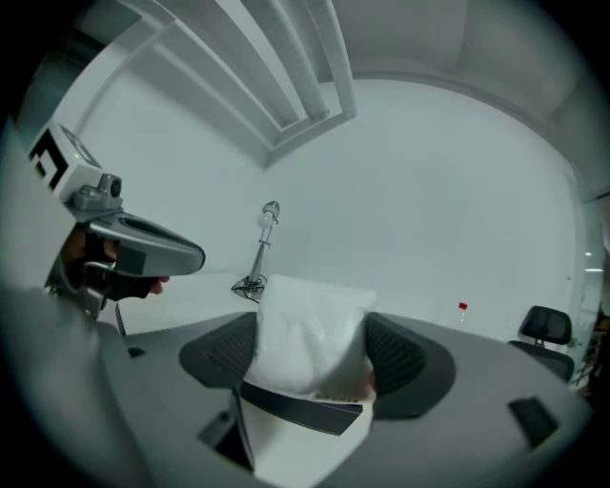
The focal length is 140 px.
Question: Does the surface at <335, 166> appear deeper in the image than the pack at <310, 329>?
Answer: Yes

Question: What's the distance from my viewpoint to the surface at <402, 290>?
Answer: 513 mm

Question: Verify: the surface at <362, 352> has smaller depth from the camera than the surface at <420, 265>.
Answer: Yes

Question: Let me check the distance from the pack at <310, 329> to the surface at <310, 204>.
Answer: 693 mm

Question: Quick one: depth of the surface at <310, 204>?
Answer: 723 mm

Question: Please tell me the depth of the surface at <218, 276> as seen from the camera.
Answer: 684 mm

